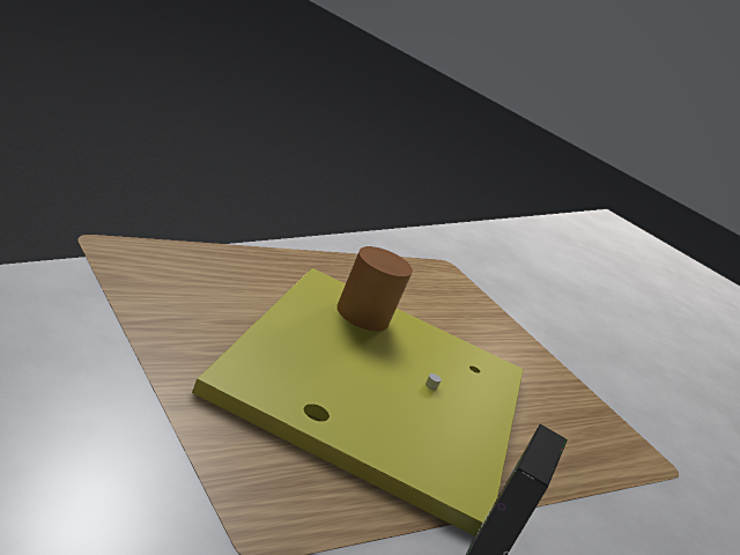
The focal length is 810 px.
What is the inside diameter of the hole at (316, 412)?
around 15 mm
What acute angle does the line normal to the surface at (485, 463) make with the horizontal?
around 90°
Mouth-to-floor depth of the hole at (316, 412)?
around 8 mm
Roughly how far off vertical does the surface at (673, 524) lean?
around 90°
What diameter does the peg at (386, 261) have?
around 39 mm
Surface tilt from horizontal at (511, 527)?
around 90°
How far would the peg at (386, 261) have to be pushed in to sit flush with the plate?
around 44 mm
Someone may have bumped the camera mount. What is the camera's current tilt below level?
around 24°
